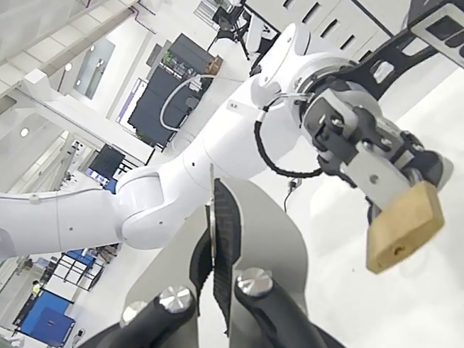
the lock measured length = 4.7 cm
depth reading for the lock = 17.1 cm
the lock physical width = 2.7 cm
